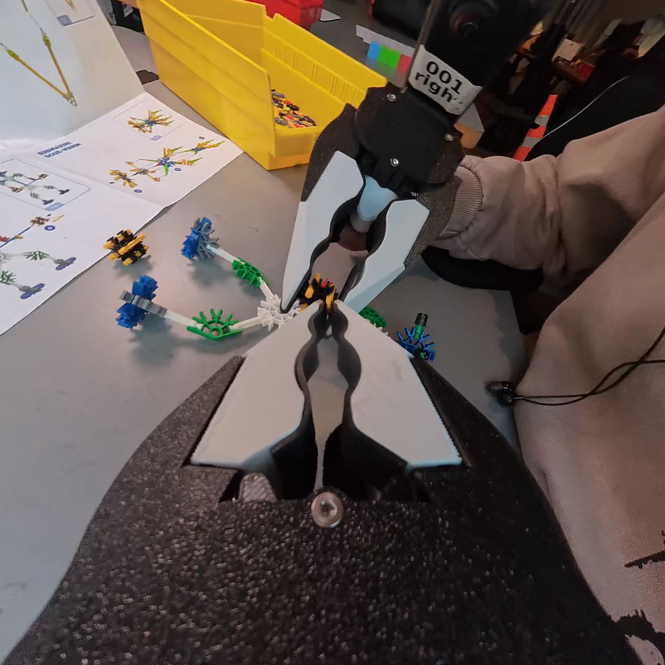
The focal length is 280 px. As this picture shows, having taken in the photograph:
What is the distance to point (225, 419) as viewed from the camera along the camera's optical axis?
7.4 cm

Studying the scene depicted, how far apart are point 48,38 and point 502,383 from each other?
54.6 centimetres

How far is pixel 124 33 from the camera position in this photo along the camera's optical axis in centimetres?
50.3

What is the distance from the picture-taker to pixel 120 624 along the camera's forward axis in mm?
39

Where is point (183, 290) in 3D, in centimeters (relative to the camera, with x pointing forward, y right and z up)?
(22.9, -12.2, 3.5)

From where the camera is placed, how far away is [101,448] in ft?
0.509

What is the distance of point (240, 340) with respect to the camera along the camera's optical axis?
21.7 centimetres

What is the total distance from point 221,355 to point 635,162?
39.4 cm

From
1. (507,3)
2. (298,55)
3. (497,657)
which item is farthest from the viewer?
(298,55)

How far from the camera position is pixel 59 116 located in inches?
11.54

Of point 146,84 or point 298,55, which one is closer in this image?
point 146,84

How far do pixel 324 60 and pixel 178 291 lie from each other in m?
0.463

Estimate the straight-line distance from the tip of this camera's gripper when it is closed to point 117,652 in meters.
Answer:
0.132

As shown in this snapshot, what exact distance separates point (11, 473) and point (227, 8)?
641 millimetres

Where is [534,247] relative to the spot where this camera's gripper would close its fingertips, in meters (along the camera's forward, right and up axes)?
(0.168, 0.233, 0.083)

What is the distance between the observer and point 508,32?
0.117m

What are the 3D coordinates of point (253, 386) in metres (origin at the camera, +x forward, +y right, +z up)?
(0.084, -0.024, -0.016)

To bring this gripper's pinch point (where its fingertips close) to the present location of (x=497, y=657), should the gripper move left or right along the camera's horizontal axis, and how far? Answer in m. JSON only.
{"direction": "right", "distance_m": 0.022}

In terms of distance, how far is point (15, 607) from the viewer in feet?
0.382

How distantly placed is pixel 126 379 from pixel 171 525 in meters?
0.162

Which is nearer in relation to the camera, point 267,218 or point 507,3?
point 507,3

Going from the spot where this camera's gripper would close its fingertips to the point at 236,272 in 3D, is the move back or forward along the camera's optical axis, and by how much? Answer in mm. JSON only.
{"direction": "forward", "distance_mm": 102}

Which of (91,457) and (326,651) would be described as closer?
(326,651)

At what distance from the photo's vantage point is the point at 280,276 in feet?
0.877

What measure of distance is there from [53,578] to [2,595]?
0.016 metres

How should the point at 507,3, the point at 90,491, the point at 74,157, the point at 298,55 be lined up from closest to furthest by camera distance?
the point at 507,3, the point at 90,491, the point at 74,157, the point at 298,55

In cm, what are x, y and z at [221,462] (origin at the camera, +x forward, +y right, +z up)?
(6.4, -2.5, -3.0)
